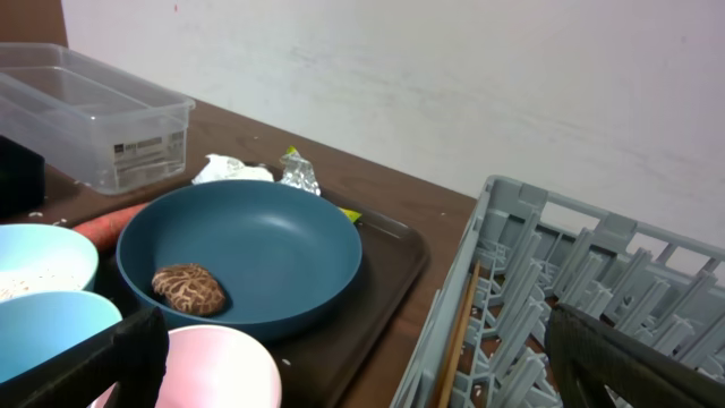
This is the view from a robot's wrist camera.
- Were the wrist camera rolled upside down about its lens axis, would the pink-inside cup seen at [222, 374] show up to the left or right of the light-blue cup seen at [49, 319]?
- Left
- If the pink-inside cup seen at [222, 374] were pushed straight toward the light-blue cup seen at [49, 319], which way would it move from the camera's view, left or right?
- Left
